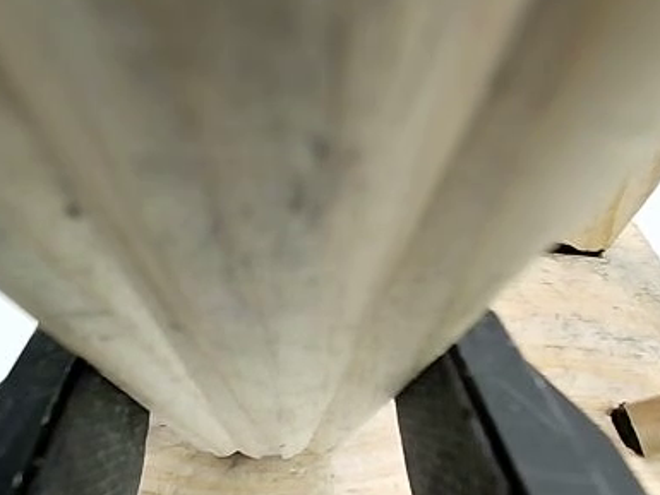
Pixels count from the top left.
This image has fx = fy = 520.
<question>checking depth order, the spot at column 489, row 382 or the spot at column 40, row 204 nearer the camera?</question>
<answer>spot at column 40, row 204</answer>
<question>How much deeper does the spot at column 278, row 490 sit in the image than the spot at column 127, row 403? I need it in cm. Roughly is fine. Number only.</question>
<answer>4</answer>
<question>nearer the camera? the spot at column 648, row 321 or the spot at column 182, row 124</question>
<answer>spot at column 182, row 124</answer>
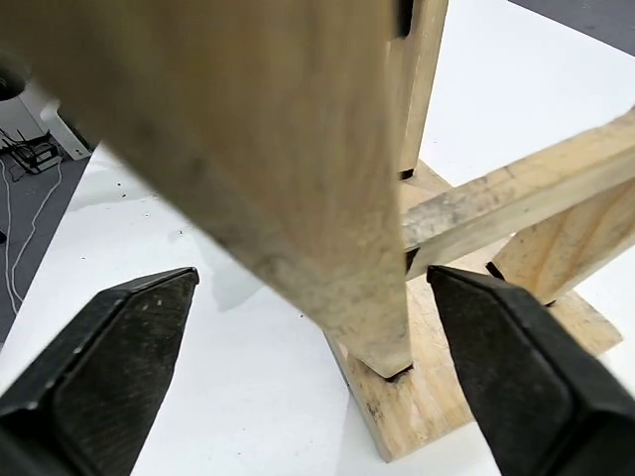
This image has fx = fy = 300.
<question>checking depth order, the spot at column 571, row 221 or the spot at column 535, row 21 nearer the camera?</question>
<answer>spot at column 571, row 221</answer>
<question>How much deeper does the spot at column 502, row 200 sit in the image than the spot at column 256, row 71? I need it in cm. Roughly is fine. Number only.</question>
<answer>4</answer>
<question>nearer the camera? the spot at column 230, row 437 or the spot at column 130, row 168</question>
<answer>spot at column 130, row 168</answer>
